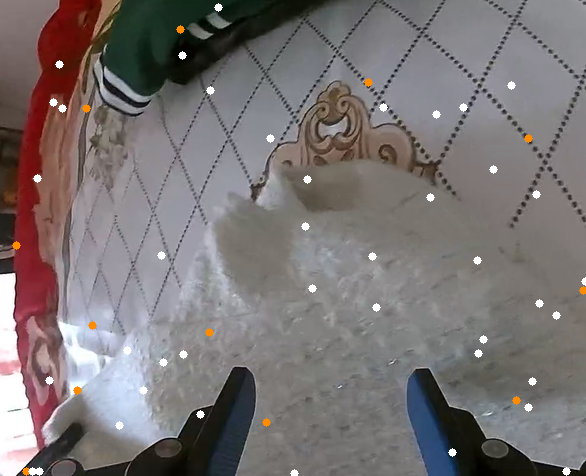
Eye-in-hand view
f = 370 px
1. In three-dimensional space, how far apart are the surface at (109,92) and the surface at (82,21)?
539 mm
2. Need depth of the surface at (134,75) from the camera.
292 mm
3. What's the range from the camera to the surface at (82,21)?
617 mm
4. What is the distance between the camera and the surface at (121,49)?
276 mm
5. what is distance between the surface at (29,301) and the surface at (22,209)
189 mm
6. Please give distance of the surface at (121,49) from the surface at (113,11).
407 mm
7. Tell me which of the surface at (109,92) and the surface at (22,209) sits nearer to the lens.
the surface at (109,92)
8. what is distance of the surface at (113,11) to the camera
532 mm
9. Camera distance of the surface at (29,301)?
565 mm
